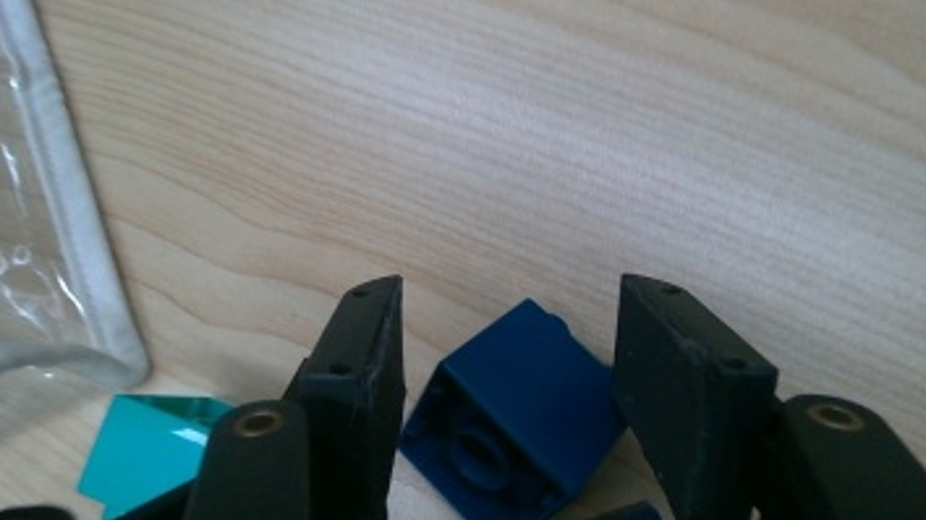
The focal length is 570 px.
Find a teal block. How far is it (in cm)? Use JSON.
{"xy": [150, 445], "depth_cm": 10.3}
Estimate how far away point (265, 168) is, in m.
0.149
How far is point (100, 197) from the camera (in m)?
0.155
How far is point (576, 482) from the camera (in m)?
0.103
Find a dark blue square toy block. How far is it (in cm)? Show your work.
Position in the image: (514, 427)
Opposite edges: (453, 355), (580, 490)
Size in pixels = sqrt((580 - 453)**2 + (490 - 355)**2) = 185 px
Physical size ~ 3.4 cm
Distance from the camera = focal length * physical size / size in pixels = 570 * 3.4 / 185 = 10.5 cm
